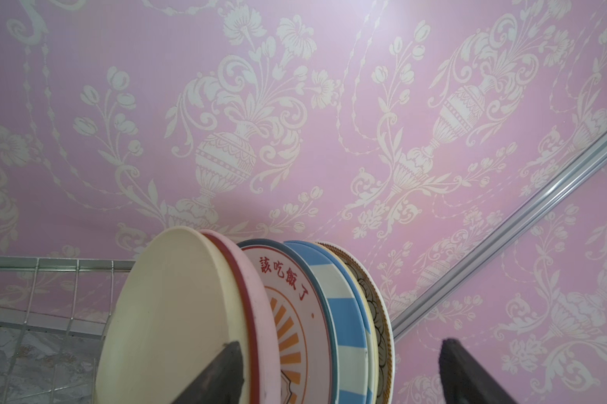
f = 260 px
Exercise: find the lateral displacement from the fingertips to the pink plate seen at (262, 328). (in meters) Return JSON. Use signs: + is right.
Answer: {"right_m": -0.042}
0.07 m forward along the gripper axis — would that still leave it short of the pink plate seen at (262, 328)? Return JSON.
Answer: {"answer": false}
